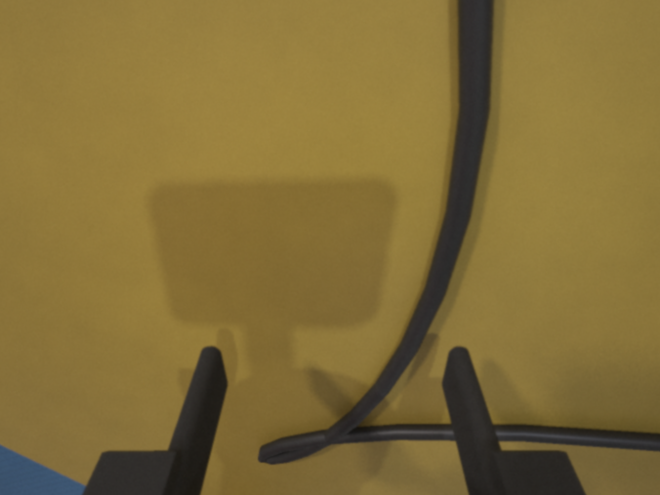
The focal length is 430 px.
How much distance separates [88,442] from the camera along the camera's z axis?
0.843 feet

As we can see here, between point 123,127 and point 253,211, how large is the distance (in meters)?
0.041

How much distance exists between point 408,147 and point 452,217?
22 mm

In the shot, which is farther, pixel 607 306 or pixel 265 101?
pixel 607 306

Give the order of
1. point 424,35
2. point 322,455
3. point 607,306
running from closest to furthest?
point 424,35, point 607,306, point 322,455

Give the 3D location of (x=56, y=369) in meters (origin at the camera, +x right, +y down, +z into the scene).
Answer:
(-0.130, 0.058, 0.204)

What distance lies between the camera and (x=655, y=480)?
0.199 metres

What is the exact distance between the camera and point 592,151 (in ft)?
0.333

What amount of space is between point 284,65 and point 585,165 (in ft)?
0.252

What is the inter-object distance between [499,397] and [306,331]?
0.277 feet

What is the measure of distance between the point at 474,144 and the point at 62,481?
282.9 cm

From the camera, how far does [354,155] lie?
0.111m

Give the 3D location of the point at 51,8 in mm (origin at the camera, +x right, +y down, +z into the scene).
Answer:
(-63, -54, 97)

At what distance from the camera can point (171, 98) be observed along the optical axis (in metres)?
0.107

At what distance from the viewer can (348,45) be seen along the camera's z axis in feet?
0.307

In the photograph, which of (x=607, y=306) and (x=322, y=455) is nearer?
(x=607, y=306)

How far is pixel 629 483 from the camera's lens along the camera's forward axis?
0.671ft

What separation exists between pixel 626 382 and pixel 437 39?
0.144m

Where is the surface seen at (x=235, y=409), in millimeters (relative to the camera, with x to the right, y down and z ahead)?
(-46, 79, 207)

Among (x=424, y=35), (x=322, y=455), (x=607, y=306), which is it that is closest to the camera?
(x=424, y=35)

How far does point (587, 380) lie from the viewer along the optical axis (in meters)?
0.158

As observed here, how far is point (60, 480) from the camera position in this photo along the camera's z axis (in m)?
2.213
